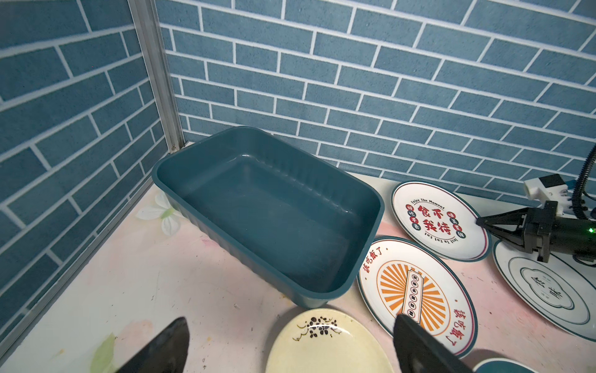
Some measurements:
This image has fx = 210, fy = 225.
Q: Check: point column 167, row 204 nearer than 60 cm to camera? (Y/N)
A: Y
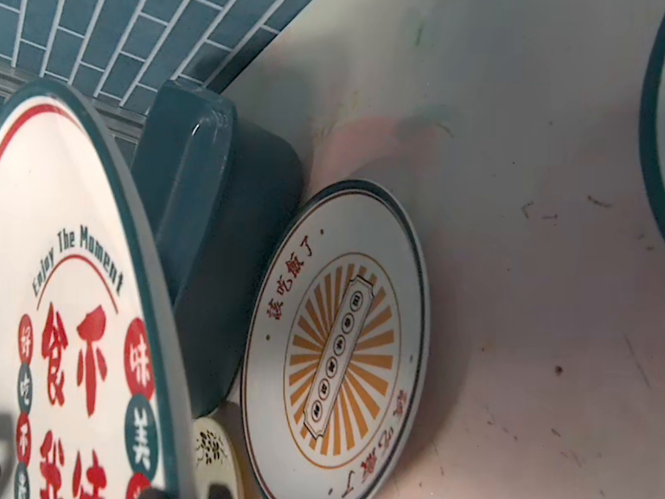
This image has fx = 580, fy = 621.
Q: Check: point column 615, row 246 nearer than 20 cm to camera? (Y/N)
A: N
